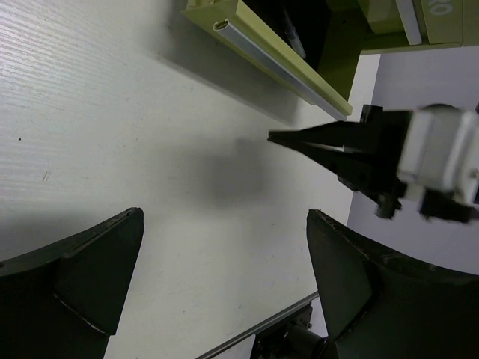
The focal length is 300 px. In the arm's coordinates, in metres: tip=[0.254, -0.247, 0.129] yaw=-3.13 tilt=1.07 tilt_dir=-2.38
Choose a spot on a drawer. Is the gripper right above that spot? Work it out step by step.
Drawer: pixel (250, 26)
Spot straight below the gripper: (104, 182)
Error right in the image ≈ 0.067 m
Error up in the image ≈ 0.105 m
Image right, in the arm's axes = (cos(yaw), sin(yaw)) = (cos(-3.13), sin(-3.13)) = (-1.000, -0.012)
Image up, in the arm's axes = (-sin(yaw), cos(yaw)) = (0.012, -1.000)
Move = error right × image right + error up × image up = 0.067 × (-1.000, -0.012) + 0.105 × (0.012, -1.000) = (-0.066, -0.106) m
New position = tip + move = (0.254, -0.247) + (-0.066, -0.106) = (0.188, -0.353) m
Length of the move = √((-0.066)² + (-0.106)²) = 0.125 m
Lined up (within 0.02 m)? 0.125 ≥ 0.02, so no
